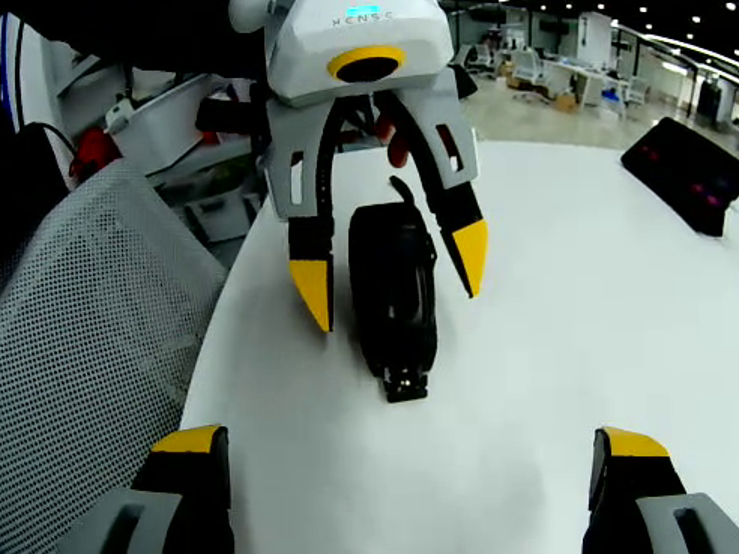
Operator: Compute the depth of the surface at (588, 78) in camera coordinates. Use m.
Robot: 2.625 m
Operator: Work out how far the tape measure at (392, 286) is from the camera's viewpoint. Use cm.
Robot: 16.4 cm
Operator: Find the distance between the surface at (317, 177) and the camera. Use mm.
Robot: 161 mm
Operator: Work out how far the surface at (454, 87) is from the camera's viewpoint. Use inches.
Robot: 5.3 in
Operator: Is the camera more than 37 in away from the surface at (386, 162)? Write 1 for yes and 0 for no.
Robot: 0
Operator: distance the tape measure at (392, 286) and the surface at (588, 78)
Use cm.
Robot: 431.4 cm
